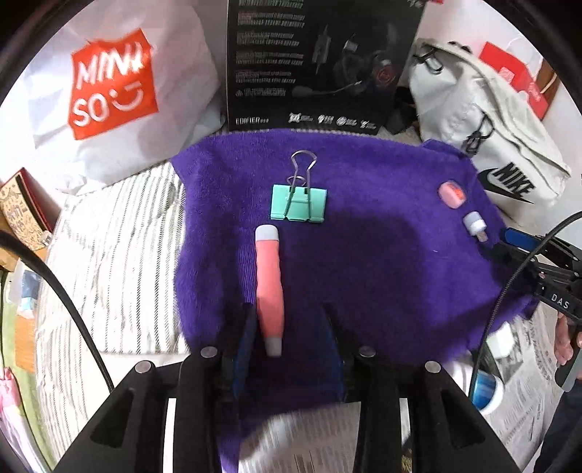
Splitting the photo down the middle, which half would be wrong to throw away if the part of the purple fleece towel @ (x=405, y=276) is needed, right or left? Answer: Right.
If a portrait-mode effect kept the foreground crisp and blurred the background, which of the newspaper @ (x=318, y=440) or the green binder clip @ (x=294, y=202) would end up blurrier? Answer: The green binder clip.
